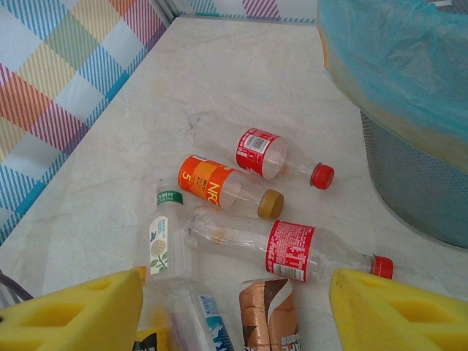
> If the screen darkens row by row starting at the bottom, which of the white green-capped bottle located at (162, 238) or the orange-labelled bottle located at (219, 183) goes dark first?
the white green-capped bottle
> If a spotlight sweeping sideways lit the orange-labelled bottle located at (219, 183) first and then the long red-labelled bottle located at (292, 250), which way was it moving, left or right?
right
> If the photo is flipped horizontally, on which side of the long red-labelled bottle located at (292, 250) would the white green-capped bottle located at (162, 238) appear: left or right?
right
